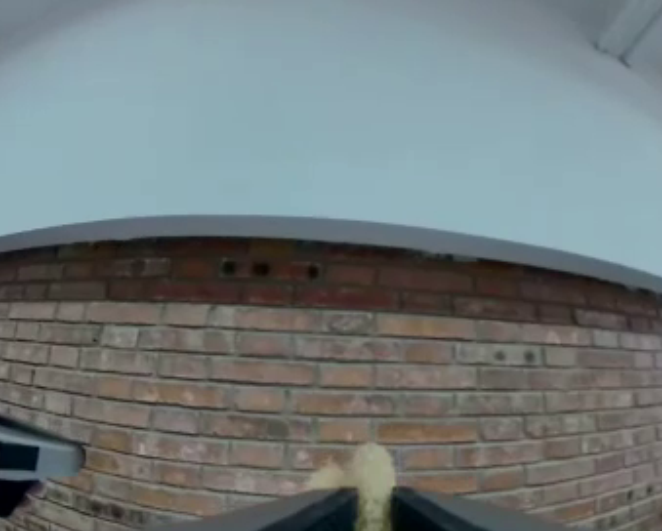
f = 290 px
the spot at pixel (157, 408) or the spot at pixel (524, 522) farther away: the spot at pixel (157, 408)
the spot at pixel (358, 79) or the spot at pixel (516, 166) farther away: the spot at pixel (358, 79)
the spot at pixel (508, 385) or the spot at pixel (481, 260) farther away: the spot at pixel (481, 260)
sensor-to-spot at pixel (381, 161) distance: 63cm
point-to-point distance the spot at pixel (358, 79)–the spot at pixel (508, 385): 85cm
